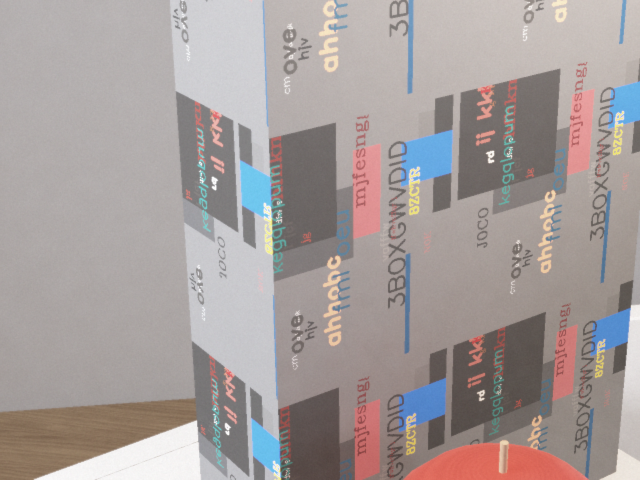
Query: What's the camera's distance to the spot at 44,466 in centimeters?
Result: Roughly 301.0 cm.
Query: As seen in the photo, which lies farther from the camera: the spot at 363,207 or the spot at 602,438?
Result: The more distant is the spot at 602,438.
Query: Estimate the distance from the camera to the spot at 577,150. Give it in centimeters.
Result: Depth: 45.5 cm.
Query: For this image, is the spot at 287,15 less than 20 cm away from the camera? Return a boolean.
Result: False
